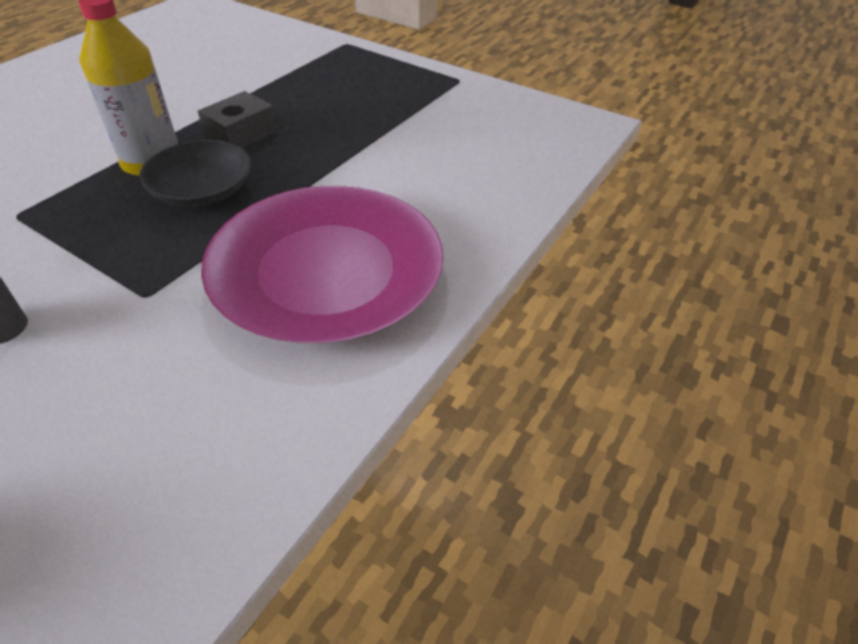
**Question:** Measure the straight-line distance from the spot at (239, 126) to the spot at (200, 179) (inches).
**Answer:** approximately 3 inches

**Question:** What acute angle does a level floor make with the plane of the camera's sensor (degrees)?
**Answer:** approximately 44 deg

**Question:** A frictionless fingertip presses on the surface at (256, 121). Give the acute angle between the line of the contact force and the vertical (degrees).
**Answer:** approximately 89 deg

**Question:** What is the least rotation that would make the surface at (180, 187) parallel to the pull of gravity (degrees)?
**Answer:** approximately 88 deg

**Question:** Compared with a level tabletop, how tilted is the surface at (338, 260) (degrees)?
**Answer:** approximately 0 deg

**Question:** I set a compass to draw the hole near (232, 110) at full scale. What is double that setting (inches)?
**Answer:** approximately 1 inch

